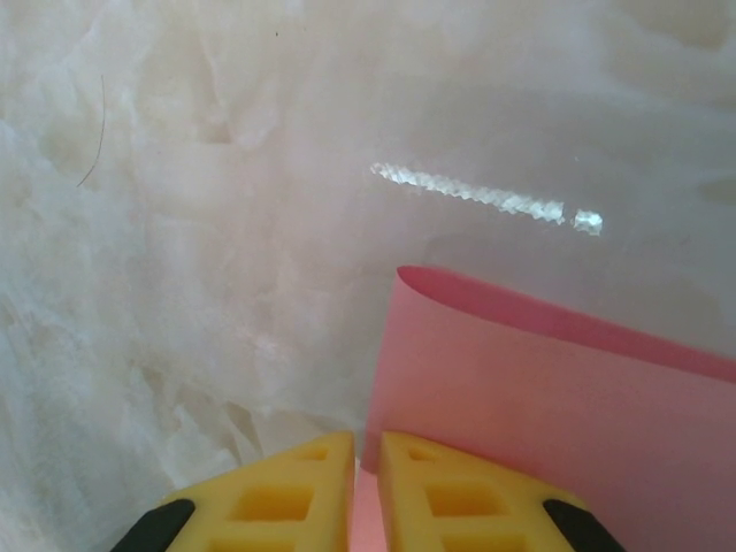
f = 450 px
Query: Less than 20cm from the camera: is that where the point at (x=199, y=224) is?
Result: yes
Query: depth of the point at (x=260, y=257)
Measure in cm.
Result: approximately 10.1cm
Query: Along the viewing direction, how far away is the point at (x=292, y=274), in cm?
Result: approximately 9.7cm
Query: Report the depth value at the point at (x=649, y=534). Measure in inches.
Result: approximately 2.7in
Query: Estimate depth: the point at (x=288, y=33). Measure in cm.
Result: approximately 8.7cm
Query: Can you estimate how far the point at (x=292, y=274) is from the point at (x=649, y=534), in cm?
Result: approximately 7.7cm
